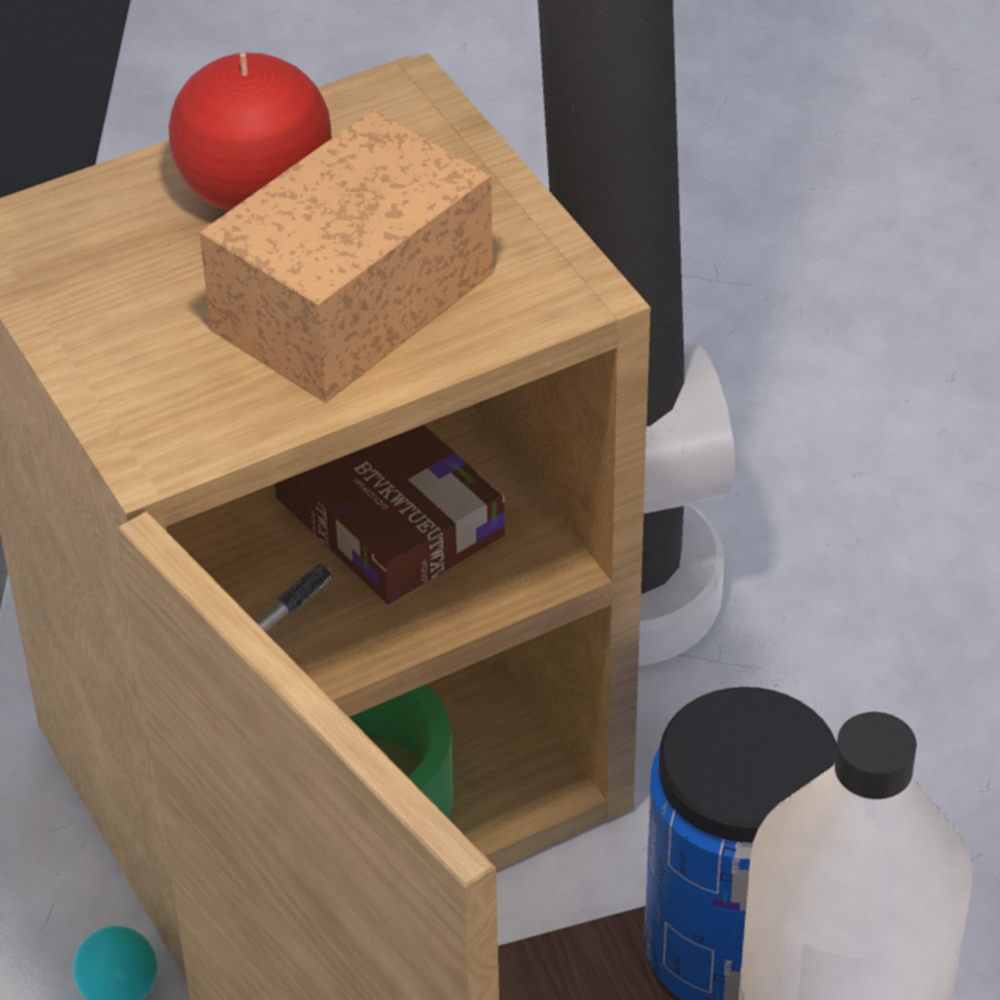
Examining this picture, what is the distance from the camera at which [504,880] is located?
1468 millimetres

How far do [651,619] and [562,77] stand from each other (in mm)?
315

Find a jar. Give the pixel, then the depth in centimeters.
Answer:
[717,825], 130.6 centimeters

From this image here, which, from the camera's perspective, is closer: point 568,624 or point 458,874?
point 458,874

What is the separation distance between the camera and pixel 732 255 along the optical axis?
1783mm

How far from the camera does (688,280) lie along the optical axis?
69.62 inches

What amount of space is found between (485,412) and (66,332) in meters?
0.26

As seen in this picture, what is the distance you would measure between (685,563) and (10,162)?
5.340ft

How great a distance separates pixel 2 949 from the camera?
4.735 feet

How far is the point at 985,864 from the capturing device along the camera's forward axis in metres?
1.47

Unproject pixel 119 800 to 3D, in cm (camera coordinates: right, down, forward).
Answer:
(-18.0, 14.2, 140.7)

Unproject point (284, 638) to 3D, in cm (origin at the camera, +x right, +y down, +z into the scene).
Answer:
(-9.7, 6.2, 133.8)

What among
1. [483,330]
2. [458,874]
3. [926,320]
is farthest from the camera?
[926,320]

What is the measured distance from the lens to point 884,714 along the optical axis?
113.3cm

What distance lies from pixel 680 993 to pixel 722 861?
11.6 cm

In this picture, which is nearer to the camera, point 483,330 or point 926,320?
point 483,330

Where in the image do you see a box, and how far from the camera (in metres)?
(348, 253), 1.189 metres

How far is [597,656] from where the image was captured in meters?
1.41

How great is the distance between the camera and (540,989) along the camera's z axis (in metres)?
1.42
